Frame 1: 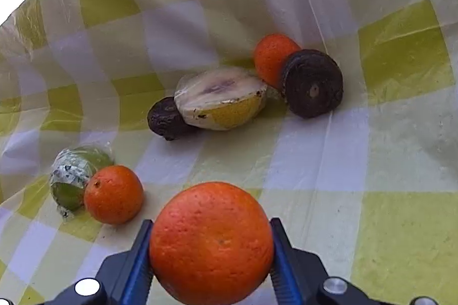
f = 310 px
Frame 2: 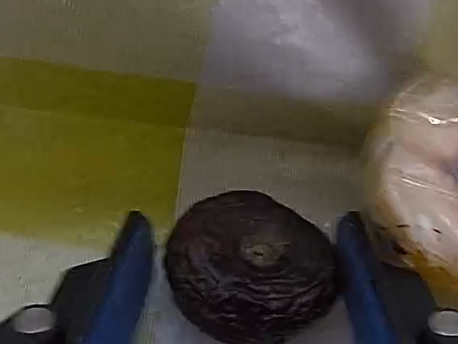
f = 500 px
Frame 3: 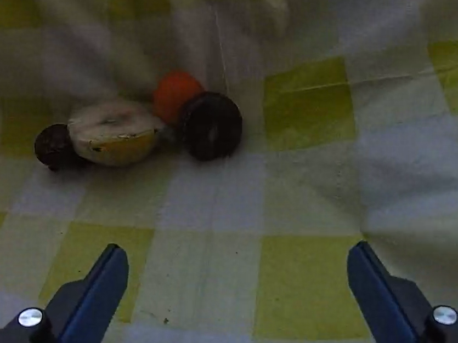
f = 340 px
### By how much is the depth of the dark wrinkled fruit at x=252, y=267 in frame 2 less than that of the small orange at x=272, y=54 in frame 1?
8.7 cm

